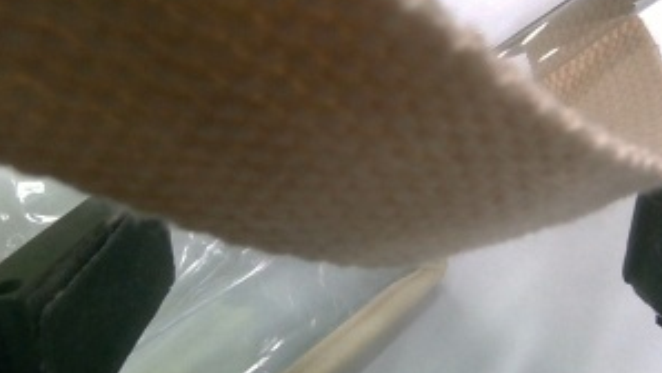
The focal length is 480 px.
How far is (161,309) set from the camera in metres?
0.15

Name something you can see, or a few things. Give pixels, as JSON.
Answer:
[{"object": "beige strap", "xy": [212, 63]}]

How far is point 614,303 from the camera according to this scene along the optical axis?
17.6 cm

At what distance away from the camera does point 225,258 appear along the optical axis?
16.1 cm

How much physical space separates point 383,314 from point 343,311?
0.042ft

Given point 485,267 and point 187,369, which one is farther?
point 485,267

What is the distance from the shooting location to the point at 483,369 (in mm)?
152

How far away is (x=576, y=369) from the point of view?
156mm

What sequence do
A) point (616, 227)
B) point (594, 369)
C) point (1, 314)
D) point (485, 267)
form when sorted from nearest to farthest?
1. point (1, 314)
2. point (594, 369)
3. point (485, 267)
4. point (616, 227)

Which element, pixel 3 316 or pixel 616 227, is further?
pixel 616 227

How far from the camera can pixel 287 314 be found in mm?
151

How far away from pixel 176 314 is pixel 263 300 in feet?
0.08

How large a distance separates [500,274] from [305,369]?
8.4 centimetres

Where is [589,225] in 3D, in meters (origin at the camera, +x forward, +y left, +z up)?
(0.201, -0.110, -0.017)

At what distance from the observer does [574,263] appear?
0.19 m

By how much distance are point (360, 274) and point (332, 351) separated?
0.03 m

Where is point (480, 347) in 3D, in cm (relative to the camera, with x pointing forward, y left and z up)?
(15.7, -4.9, -5.2)

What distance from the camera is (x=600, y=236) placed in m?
0.20
